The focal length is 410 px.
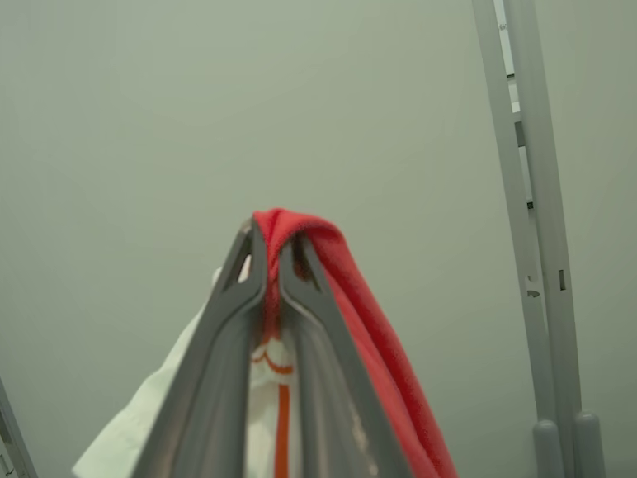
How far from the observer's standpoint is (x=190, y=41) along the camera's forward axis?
23.69 inches

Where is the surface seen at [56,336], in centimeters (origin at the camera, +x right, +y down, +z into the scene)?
(-50.1, 19.0, 72.1)

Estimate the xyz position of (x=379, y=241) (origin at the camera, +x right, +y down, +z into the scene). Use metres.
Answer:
(0.095, 0.003, 0.672)

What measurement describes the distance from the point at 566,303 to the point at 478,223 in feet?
0.613

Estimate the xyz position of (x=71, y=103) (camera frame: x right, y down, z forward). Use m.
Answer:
(-0.420, -0.231, 0.622)

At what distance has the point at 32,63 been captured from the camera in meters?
0.606

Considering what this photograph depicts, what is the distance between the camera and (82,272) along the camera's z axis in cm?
69.2

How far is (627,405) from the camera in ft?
2.364

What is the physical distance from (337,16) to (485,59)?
0.224 metres

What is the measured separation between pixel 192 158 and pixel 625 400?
0.800m

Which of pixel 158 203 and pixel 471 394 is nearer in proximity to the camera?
pixel 158 203

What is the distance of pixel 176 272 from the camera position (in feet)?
2.260

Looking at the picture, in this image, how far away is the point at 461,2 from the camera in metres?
0.590

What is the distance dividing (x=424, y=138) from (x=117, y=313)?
60.7cm

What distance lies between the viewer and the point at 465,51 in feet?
1.987

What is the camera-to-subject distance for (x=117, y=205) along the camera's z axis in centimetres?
66.4

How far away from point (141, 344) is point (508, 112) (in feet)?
2.365

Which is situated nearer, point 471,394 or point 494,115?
point 494,115

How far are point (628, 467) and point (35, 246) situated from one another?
43.15 inches

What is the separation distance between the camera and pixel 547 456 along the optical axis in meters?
0.739
